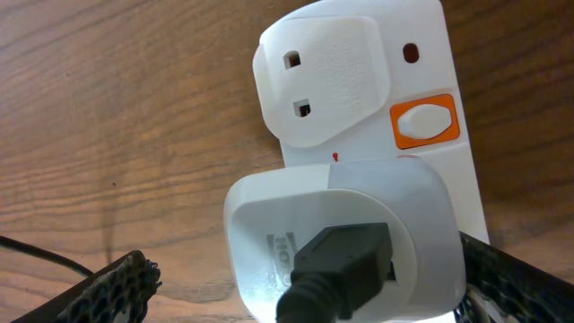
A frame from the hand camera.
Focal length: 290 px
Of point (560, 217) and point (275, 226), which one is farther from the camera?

Point (560, 217)

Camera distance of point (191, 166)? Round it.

Roughly 16 cm

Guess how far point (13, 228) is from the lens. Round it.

Roughly 24 cm

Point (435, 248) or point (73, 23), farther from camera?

Point (73, 23)

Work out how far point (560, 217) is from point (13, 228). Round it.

Roughly 35 cm

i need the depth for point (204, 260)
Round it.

Roughly 17 cm

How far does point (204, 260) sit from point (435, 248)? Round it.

Roughly 13 cm

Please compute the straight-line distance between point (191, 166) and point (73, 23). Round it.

Roughly 13 cm

